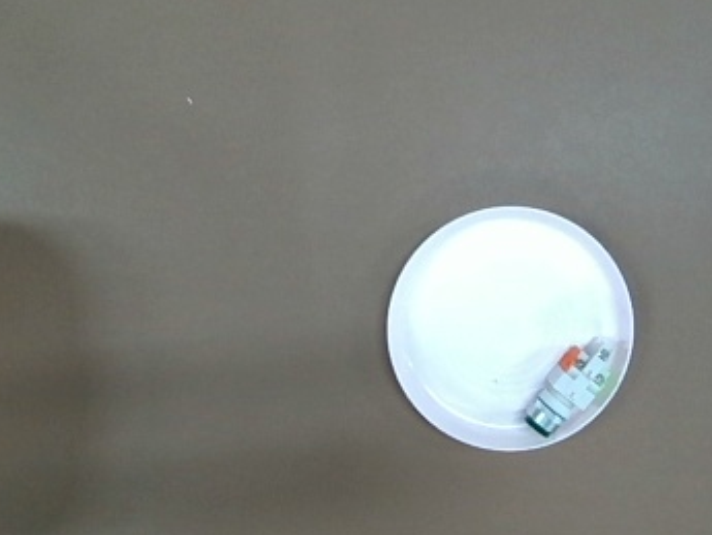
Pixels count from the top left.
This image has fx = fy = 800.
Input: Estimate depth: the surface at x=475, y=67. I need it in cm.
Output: That's 60.0 cm.
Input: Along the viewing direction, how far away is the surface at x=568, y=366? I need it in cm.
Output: 58.4 cm from the camera.
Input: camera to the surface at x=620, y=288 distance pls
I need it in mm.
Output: The depth is 584 mm.
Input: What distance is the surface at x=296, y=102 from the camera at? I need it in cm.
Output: It's 61.9 cm away.
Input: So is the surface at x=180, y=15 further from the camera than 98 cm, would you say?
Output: no
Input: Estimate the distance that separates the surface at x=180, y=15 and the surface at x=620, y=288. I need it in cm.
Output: Roughly 38.9 cm in a straight line.
